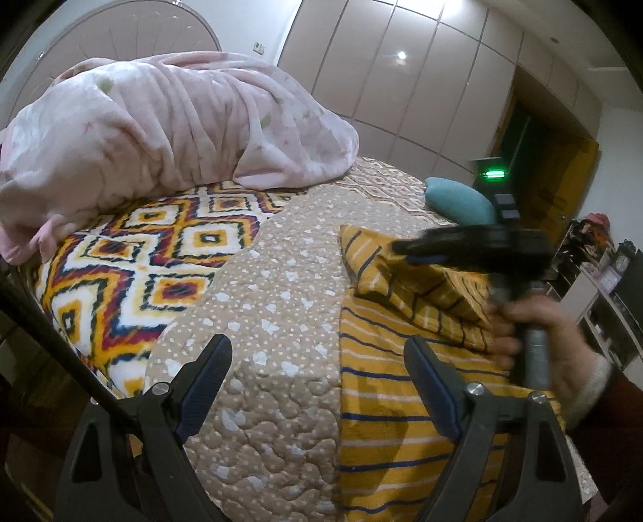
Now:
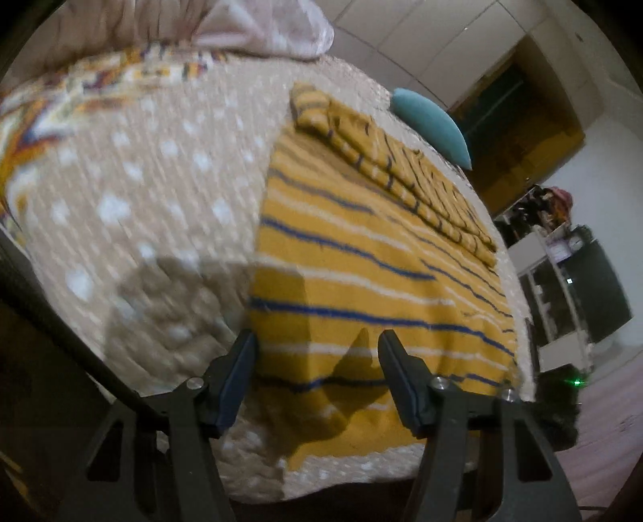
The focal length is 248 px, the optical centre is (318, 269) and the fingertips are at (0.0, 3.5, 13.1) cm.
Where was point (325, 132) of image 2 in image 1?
[384, 294]
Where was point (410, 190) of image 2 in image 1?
[458, 320]
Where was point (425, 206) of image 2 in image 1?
[471, 334]
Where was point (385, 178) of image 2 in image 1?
[435, 325]
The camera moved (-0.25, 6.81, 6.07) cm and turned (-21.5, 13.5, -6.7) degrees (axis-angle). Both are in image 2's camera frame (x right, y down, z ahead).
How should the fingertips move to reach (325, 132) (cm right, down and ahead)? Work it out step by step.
Same point in image 1: (384, 294)
Lens distortion: too large to triangulate
Depth ≈ 23.3 cm
Right of the camera ≈ 0.8 cm
Down from the camera ≈ -14.5 cm
From the fingertips = (right, down, depth) − fingertips = (0.8, -14.5, 23.3) − (0.0, 3.5, 13.1) = (0.8, -18.0, 10.2) cm
Between the fingers? no
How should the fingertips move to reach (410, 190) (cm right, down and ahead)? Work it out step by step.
Same point in image 1: (458, 320)
Lens distortion: too large to triangulate
Depth ≈ 28.7 cm
Right of the camera ≈ 11.7 cm
Down from the camera ≈ -10.0 cm
From the fingertips = (right, down, depth) − fingertips = (11.7, -10.0, 28.7) − (0.0, 3.5, 13.1) = (11.7, -13.5, 15.6) cm
Between the fingers? no
